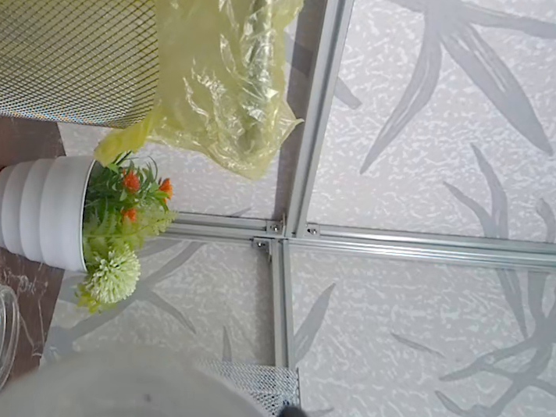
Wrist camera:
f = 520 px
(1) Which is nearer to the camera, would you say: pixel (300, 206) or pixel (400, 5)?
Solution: pixel (400, 5)
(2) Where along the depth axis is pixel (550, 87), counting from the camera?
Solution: 0.776m
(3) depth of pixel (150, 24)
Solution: 0.225m
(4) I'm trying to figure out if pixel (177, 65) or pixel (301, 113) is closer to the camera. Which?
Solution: pixel (177, 65)
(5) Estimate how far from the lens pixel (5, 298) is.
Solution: 0.383m
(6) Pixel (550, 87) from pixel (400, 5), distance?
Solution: 0.234m
